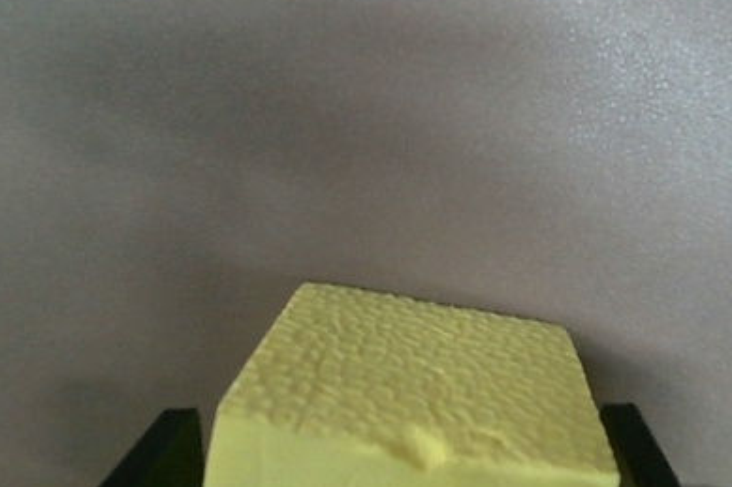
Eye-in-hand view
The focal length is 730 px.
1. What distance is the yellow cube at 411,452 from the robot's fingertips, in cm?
6.4 cm
